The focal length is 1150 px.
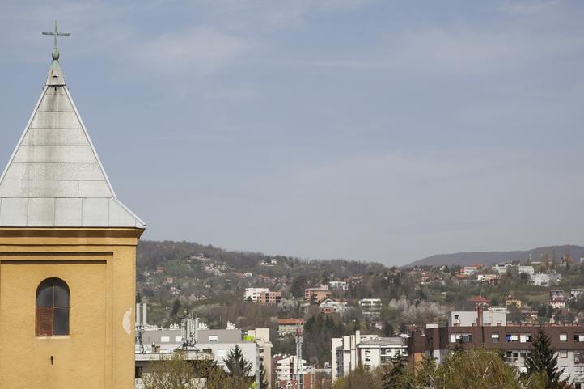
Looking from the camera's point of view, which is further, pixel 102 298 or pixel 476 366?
pixel 476 366

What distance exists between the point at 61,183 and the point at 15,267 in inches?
62.0

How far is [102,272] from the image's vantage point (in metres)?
19.1

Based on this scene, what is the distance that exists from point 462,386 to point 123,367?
54.6 m

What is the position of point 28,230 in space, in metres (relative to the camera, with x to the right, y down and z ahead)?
(-4.33, 0.60, 18.82)

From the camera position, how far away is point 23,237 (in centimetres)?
1887

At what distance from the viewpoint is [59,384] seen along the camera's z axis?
18646 millimetres

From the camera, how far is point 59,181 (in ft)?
62.9

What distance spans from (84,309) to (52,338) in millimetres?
698

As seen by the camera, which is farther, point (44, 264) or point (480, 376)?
point (480, 376)

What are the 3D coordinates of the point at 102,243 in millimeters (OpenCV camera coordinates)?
(-3139, 816, 18976)

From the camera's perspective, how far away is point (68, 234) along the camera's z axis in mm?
18931

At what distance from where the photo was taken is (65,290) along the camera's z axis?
750 inches

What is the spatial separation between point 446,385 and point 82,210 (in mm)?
54940

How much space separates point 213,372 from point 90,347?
54.7 meters

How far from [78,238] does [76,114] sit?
2156 mm

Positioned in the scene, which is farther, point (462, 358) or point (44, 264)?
point (462, 358)

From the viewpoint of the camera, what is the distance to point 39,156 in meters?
19.2

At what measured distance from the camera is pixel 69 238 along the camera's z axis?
62.1 ft

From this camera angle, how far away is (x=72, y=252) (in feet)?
62.2

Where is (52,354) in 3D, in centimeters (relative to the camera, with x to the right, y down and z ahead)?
(-391, 261, 1874)
